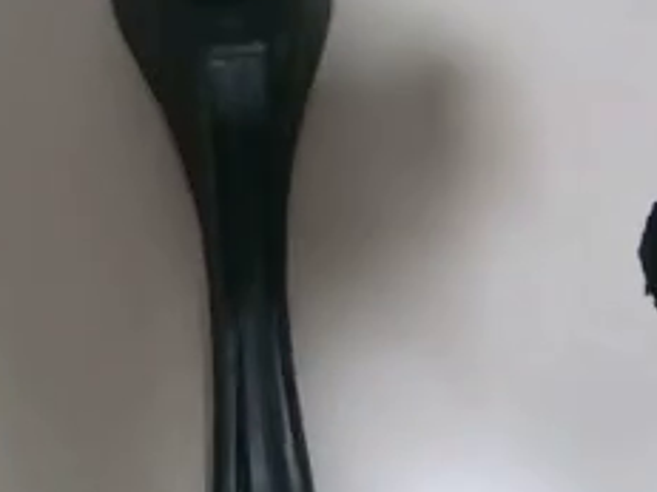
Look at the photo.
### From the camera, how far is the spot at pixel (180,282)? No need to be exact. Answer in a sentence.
The distance from the camera to the spot at pixel (180,282) is 22 cm.

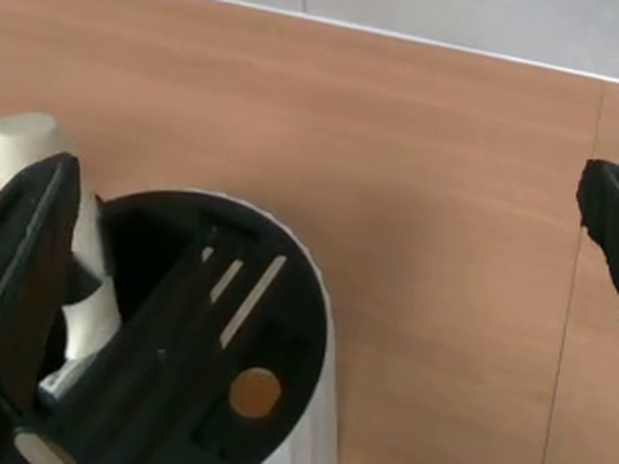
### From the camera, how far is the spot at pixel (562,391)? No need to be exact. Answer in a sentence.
The distance from the camera to the spot at pixel (562,391) is 47 cm.

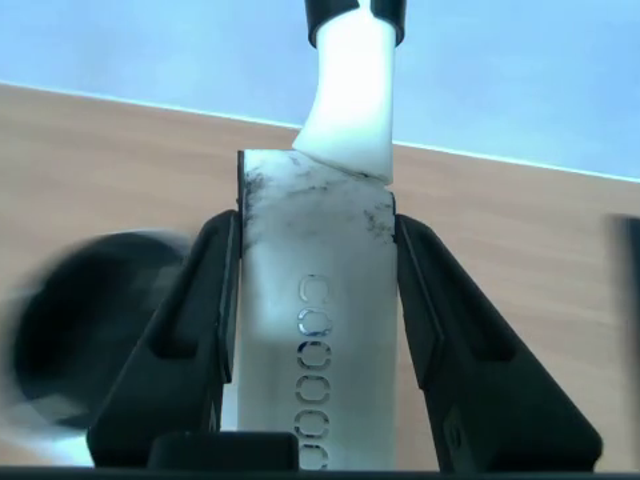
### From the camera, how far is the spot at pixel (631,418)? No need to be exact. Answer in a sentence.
The distance from the camera to the spot at pixel (631,418) is 43 cm.

